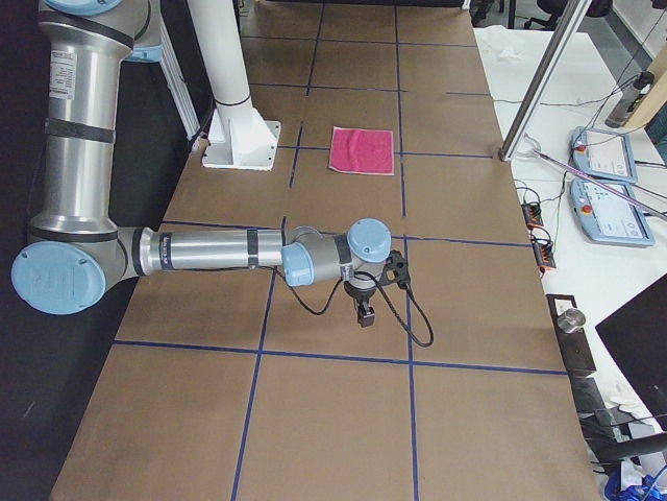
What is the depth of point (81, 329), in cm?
104.5
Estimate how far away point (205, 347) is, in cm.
102.9
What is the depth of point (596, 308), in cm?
120.9
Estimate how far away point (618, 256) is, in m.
1.314
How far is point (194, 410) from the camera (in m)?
0.939
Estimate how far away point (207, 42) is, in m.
1.103
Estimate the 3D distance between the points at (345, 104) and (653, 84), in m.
1.243
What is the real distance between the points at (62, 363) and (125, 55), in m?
0.804
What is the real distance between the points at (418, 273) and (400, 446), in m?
0.473
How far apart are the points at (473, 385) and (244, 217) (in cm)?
84.7
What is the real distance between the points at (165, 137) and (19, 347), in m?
0.871
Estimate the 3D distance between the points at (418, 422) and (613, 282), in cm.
84.3
